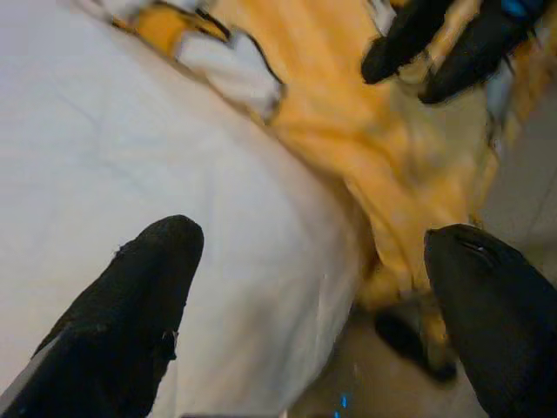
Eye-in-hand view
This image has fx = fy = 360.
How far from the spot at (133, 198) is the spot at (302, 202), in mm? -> Approximately 122mm.
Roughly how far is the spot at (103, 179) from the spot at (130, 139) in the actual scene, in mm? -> Close to 40mm.
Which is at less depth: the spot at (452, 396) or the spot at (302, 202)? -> The spot at (302, 202) is closer.
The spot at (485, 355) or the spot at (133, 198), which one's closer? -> The spot at (485, 355) is closer to the camera.
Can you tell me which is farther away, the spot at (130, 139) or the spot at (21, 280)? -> The spot at (130, 139), it's more distant.
